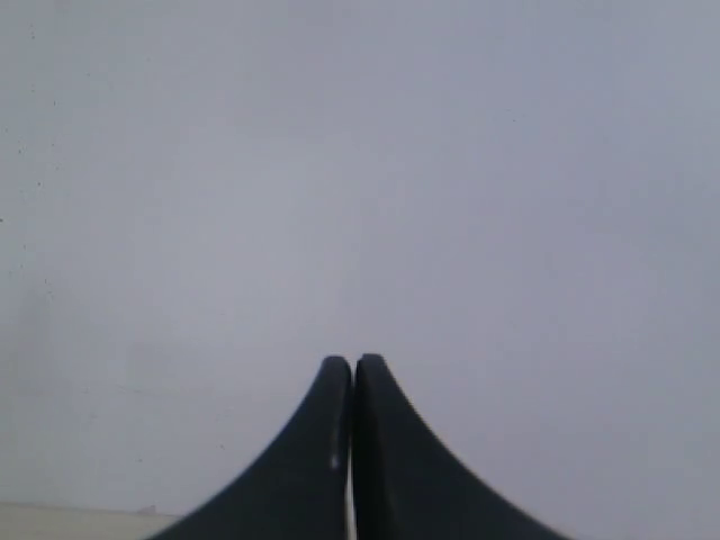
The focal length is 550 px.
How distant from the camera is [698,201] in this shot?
0.655 meters

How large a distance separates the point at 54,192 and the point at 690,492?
2.788ft

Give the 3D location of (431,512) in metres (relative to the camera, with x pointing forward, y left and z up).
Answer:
(0.065, -0.008, -0.031)

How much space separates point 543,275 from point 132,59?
0.542m

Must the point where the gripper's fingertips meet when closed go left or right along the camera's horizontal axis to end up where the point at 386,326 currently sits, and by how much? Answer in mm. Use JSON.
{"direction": "right", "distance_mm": 34}

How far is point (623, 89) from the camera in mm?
643

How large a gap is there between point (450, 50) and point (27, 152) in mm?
505

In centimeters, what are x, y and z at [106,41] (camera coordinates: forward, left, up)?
(64.0, 28.8, 23.7)

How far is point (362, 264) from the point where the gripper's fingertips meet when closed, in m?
0.543

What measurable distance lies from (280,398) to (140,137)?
13.88 inches

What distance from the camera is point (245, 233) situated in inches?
26.00

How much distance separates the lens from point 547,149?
0.649 meters

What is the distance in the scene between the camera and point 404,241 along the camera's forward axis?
0.660 meters

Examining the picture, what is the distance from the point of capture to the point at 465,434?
2.237 feet

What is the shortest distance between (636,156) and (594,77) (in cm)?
10.5

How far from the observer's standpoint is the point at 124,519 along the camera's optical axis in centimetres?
67.3

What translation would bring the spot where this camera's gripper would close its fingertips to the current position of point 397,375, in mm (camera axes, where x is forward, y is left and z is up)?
(556, -48, -123)

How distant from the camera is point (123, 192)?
0.657 meters

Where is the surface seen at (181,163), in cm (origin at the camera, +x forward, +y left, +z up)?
(65.3, 20.7, 9.9)

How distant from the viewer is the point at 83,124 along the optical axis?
649mm

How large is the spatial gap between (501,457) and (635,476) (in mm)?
166

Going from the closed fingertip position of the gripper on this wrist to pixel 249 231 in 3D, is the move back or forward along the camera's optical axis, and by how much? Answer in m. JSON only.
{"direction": "forward", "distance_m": 0.540}
